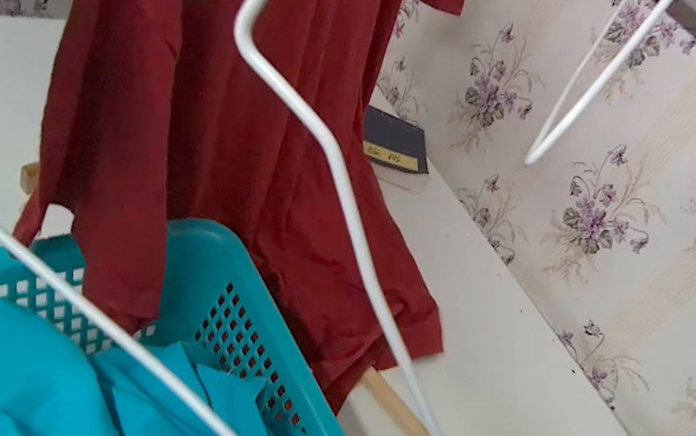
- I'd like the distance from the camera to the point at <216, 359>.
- about 466 millimeters
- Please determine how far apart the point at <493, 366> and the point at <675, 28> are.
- about 389 millimeters
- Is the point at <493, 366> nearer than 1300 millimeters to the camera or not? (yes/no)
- yes
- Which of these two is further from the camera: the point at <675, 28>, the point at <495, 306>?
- the point at <495, 306>
